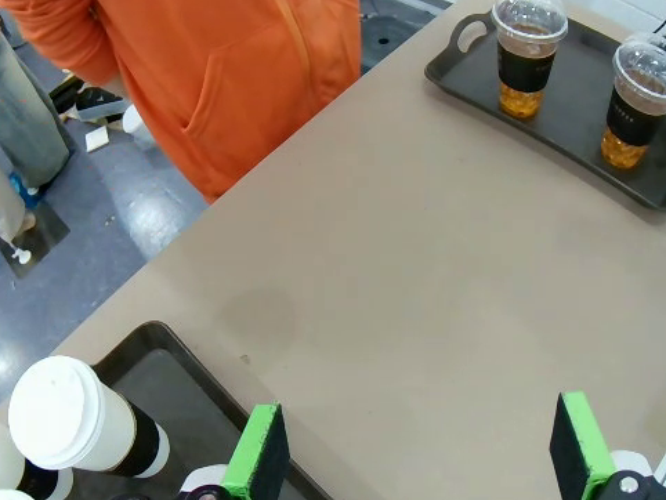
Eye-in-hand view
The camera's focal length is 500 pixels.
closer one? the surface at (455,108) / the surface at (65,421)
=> surface at (65,421)
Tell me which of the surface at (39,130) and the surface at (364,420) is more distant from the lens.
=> surface at (39,130)
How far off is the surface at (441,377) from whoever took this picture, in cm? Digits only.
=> 47.7
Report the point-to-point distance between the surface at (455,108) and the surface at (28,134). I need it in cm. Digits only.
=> 172.5
